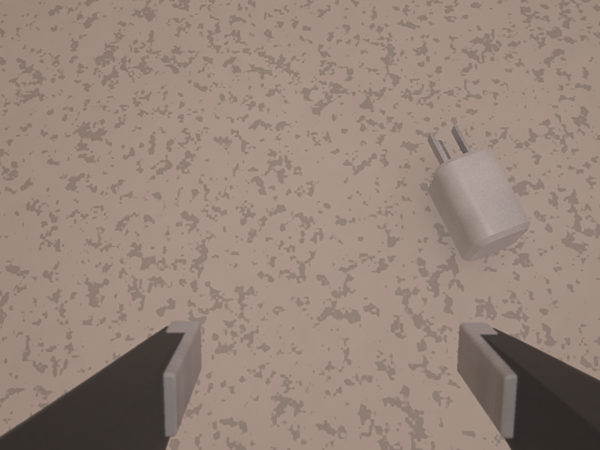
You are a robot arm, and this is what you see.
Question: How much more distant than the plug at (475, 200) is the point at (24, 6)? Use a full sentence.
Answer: Seen from the camera, the point at (24, 6) lies further off than the plug at (475, 200) by about 3.4 in.

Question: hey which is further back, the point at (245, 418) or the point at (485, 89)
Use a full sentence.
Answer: Between the point at (485, 89) and the point at (245, 418), the one that lies farther from the camera is the point at (485, 89).

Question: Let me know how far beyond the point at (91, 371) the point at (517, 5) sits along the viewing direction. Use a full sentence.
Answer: From the viewpoint, the point at (517, 5) is farther than the point at (91, 371) by approximately 2.4 in.

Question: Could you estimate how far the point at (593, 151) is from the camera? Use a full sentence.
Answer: In camera coordinates, the point at (593, 151) has a depth of 11.7 in.

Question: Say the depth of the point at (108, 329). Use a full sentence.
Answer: The range from the camera to the point at (108, 329) is 10.8 in.

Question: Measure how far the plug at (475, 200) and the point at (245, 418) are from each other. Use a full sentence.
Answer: The Euclidean distance from the plug at (475, 200) to the point at (245, 418) measures 5.6 in.

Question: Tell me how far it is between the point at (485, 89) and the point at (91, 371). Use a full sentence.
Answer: The direct distance between the point at (485, 89) and the point at (91, 371) works out to 9.7 in.

